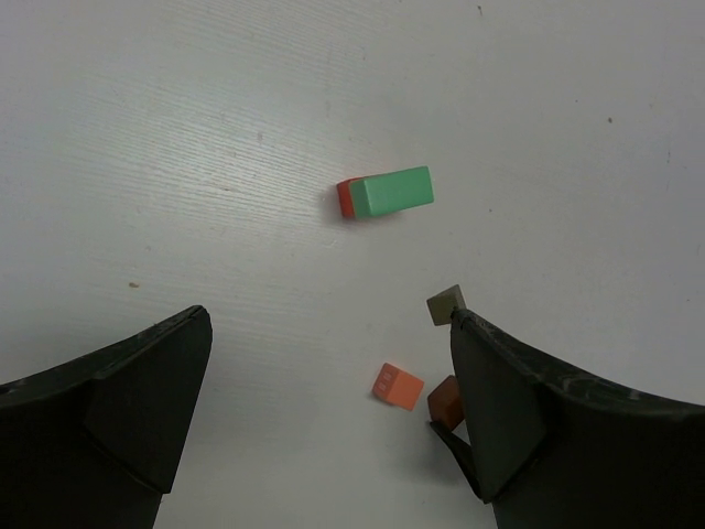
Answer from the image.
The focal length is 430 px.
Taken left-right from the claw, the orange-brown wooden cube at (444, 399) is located 0.100 meters right.
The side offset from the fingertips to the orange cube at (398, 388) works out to 0.052 meters right.
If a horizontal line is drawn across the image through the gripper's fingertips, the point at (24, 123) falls above it.
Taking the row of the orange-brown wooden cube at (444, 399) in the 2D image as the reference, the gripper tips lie above it.
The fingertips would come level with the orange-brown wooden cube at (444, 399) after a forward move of 0.083 meters.
